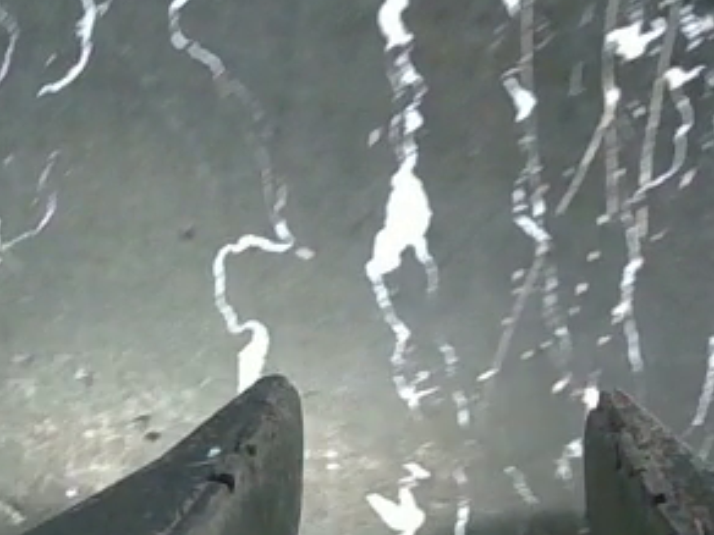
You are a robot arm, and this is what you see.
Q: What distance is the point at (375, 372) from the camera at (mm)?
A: 247 millimeters.
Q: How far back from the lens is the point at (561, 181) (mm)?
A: 282 millimeters.
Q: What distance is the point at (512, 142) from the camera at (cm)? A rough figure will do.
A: 28 centimeters.
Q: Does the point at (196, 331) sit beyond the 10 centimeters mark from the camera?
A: Yes.
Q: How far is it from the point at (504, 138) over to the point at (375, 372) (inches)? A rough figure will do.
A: 3 inches.
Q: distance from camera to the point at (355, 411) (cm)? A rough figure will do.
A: 24 centimeters.
